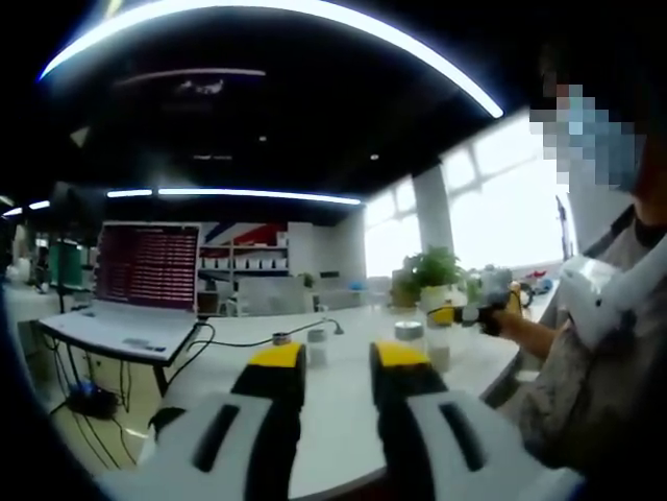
pixel <251, 263> depth from viewpoint:
16.5ft
pixel <454, 341> depth from viewpoint:
1.7ft
pixel <452, 223> depth from viewpoint:
9.2ft
pixel <390, 130> depth from viewpoint:
9.1ft
pixel <389, 302> depth from viewpoint:
4.1ft
pixel <384, 187> depth from viewpoint:
14.2ft
pixel <508, 194> range from camera:
6.4ft
pixel <508, 194> to pixel <454, 341> dist:
7.8ft
